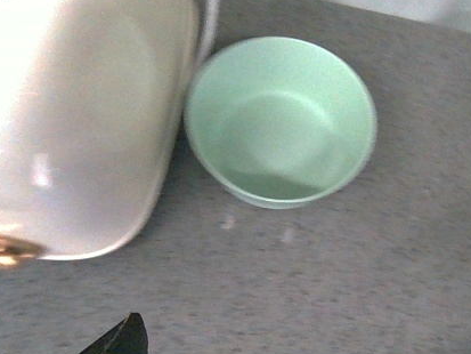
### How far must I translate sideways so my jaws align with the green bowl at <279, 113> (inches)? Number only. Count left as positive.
0.4

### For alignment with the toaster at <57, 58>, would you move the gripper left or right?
left

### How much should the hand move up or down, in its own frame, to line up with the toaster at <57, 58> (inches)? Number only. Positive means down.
-1.7

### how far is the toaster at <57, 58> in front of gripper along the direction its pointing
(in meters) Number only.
0.098

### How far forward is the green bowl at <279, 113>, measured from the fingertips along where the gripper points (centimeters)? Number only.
26.6

